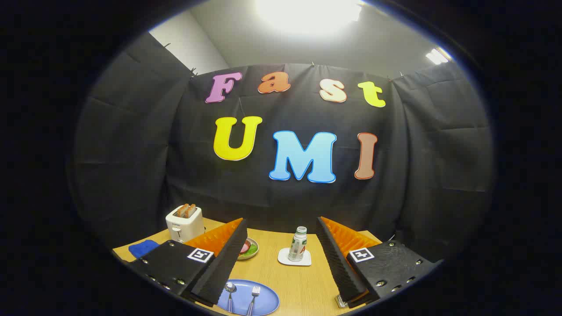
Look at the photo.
<question>how far is the spot at x=230, y=87 from the spot at x=390, y=120 in real life
(Unit: cm) Digits only.</question>
<answer>111.1</answer>
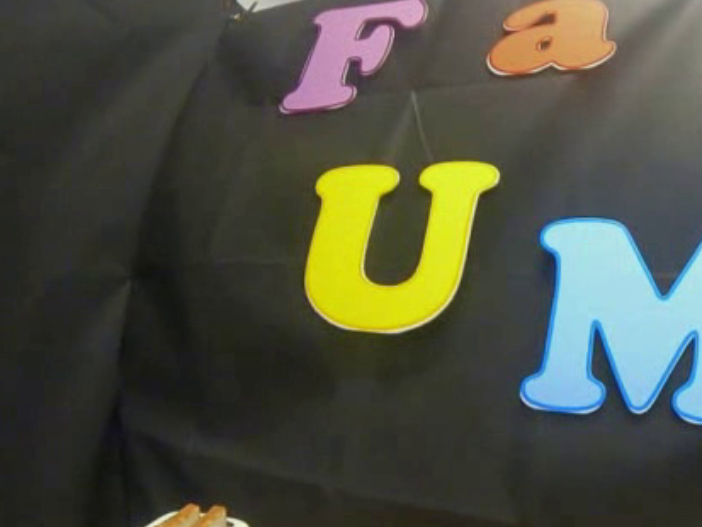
<question>how far is the spot at x=692, y=123 from the spot at x=651, y=425 in real life
(Unit: cm) Digits only.</question>
<answer>50.8</answer>
